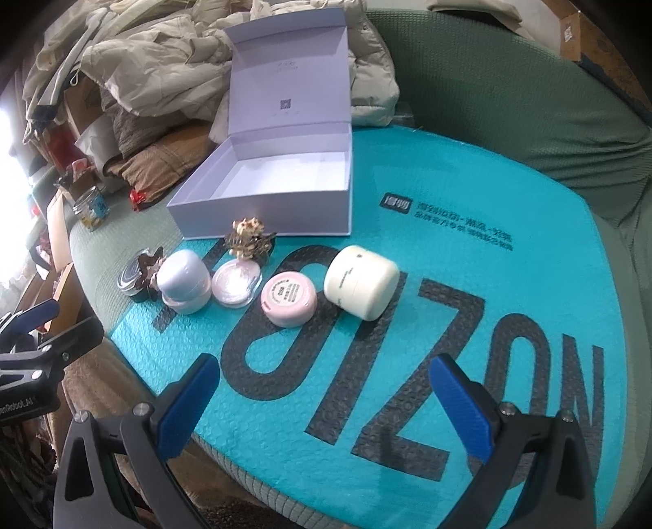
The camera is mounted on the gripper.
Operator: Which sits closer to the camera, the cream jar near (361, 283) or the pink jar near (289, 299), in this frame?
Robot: Closer: the cream jar
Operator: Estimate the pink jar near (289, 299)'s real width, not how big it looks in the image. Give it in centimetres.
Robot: Something like 5.0 cm.
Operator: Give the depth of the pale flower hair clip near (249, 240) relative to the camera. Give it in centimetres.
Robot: 23.7 cm.
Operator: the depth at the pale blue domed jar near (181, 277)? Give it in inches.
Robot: It's 7.5 in away.
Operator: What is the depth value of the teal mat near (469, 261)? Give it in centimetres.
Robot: Somewhere near 24.1 cm.
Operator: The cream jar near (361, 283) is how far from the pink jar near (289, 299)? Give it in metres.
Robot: Looks like 0.064 m.
